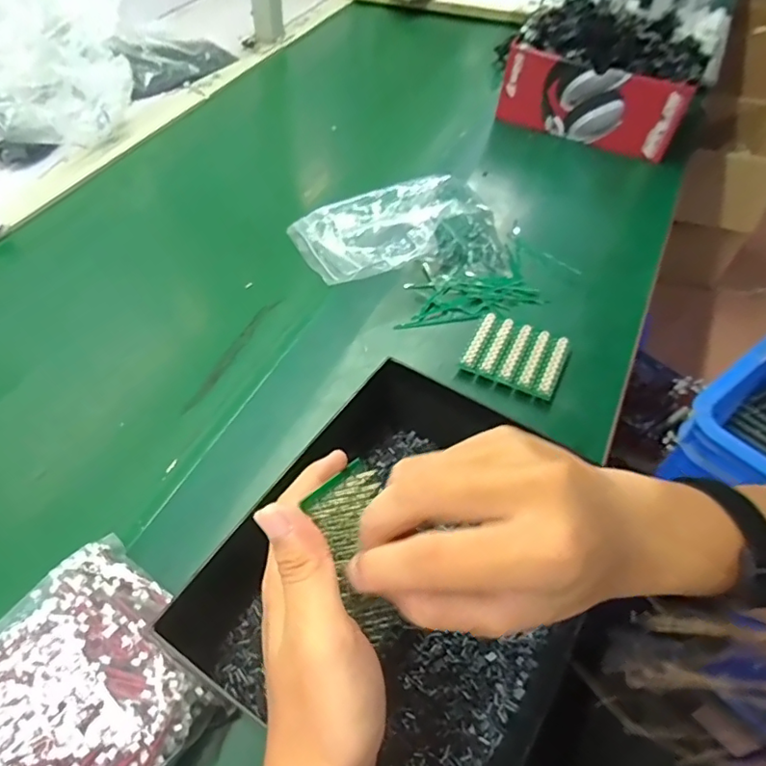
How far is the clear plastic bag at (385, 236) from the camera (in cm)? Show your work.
Endpoints: (290, 239), (494, 220)
True span ≈ 22.1 cm
Apparent span = √((494 - 290)² + (239 - 220)²) = 205 px
Focal length ≈ 540 px
Distance = focal length × true span / apparent span = 540 × 22.1 / 205 = 58.2 cm
